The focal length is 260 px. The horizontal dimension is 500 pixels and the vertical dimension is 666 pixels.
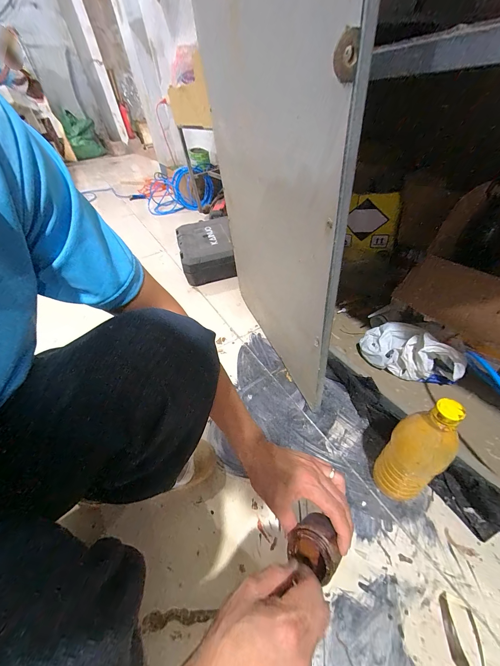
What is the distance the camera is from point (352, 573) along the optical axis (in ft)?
1.313

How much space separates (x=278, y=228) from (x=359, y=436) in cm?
45.6

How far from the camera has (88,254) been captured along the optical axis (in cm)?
26.6

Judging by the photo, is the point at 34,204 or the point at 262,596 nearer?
the point at 34,204

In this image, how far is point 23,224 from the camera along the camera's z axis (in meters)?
0.217

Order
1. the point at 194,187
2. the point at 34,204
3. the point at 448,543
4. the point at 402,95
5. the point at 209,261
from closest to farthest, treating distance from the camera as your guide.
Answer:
1. the point at 34,204
2. the point at 402,95
3. the point at 448,543
4. the point at 209,261
5. the point at 194,187

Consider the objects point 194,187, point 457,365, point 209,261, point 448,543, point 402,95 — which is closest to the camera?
point 402,95

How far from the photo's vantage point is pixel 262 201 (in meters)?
0.487

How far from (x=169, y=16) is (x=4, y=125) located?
2324 mm

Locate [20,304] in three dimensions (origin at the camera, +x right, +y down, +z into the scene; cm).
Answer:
(-21.0, -2.6, 23.6)

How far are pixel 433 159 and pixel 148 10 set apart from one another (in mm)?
2581

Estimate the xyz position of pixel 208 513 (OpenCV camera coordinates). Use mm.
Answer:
(-76, 337, 481)

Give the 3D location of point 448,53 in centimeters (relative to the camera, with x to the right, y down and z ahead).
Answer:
(19.5, -27.4, 25.3)

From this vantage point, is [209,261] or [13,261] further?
[209,261]

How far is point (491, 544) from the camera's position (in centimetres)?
40.4

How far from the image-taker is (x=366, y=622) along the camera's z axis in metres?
0.363

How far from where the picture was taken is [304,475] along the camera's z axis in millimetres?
332

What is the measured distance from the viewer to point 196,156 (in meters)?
1.649

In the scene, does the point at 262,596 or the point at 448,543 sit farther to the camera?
the point at 448,543

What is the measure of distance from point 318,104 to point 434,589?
65.5 centimetres

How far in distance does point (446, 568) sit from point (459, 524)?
0.072 meters

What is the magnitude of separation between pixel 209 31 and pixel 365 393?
79.5 cm

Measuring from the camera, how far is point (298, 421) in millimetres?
591
